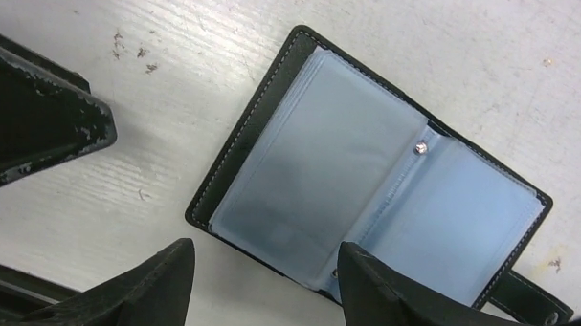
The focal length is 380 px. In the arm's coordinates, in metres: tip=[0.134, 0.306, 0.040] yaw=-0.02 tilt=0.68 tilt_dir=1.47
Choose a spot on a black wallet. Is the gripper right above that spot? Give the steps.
Black wallet: at (330, 159)
Spot straight below the gripper: (262, 228)
Error right in the picture ≈ 0.031 m
Error up in the picture ≈ 0.032 m
Picture right, in the arm's axes = (cos(yaw), sin(yaw)) = (cos(-0.02), sin(-0.02)) = (1.000, -0.020)
Picture up, in the arm's axes = (-sin(yaw), cos(yaw)) = (0.020, 1.000)
Move = error right * picture right + error up * picture up = 0.031 * (1.000, -0.020) + 0.032 * (0.020, 1.000) = (0.032, 0.031) m
New position = tip + move = (0.134, 0.306) + (0.032, 0.031) = (0.166, 0.337) m
Length of the move = sqrt(0.032^2 + 0.031^2) = 0.045 m
Lined up (within 0.02 m)? 0.045 >= 0.02, so no
